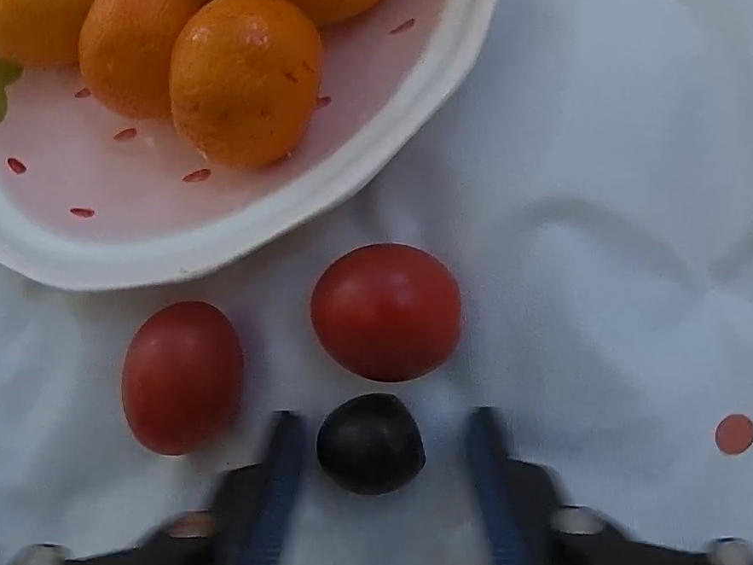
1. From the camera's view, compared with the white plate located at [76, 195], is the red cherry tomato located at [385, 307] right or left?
right
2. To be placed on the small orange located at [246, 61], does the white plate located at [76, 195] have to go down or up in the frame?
up
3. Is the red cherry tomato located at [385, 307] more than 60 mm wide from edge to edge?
No.
